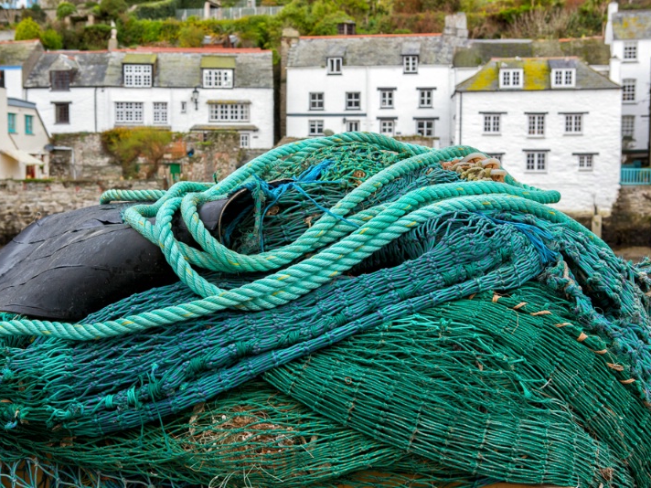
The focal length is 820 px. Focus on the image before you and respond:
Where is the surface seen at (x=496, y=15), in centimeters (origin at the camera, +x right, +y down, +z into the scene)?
(1014, -1350, 4870)

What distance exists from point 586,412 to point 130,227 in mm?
1713

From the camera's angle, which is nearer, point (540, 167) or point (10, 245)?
point (10, 245)

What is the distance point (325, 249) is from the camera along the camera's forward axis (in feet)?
9.19

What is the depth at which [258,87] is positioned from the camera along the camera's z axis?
40538mm

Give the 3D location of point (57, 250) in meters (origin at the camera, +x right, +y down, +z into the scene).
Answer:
(-1.02, 0.03, 3.10)

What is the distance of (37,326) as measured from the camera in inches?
104

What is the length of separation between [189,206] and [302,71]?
38.8 metres

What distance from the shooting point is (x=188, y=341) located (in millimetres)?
2602

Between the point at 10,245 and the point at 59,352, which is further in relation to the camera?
the point at 10,245

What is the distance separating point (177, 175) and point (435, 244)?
104 ft

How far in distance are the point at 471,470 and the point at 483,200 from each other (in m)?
1.01

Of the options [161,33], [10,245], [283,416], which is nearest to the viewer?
[283,416]

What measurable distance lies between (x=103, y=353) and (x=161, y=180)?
3066 cm

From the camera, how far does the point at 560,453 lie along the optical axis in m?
2.50

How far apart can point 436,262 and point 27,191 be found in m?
31.2

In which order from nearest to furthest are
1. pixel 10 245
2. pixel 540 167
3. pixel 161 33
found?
pixel 10 245 < pixel 540 167 < pixel 161 33

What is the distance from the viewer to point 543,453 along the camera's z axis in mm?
2480

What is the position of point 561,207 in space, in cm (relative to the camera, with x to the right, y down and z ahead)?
(1013, -155, 3532)

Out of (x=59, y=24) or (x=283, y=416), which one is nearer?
(x=283, y=416)

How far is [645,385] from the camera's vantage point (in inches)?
111

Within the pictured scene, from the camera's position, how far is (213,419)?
2527 mm

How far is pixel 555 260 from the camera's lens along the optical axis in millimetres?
2885
